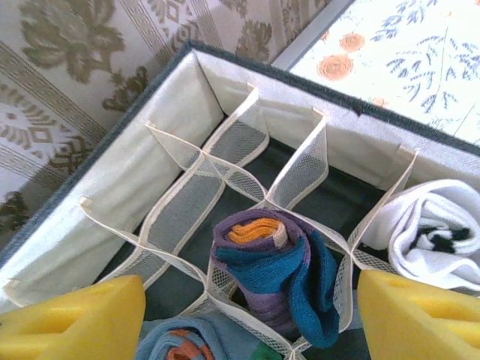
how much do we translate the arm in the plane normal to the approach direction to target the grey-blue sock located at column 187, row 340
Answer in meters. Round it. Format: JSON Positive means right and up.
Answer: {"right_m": -0.03, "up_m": -0.08}
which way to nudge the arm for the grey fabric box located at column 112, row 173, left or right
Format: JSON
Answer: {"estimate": "left"}
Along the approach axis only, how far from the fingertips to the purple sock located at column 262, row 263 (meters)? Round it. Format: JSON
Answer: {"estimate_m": 0.05}
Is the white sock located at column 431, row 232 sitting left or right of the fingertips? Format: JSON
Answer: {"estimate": "right"}
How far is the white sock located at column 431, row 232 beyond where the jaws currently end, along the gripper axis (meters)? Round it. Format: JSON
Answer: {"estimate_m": 0.07}
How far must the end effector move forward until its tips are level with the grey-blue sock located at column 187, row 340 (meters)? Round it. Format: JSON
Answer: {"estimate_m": 0.04}
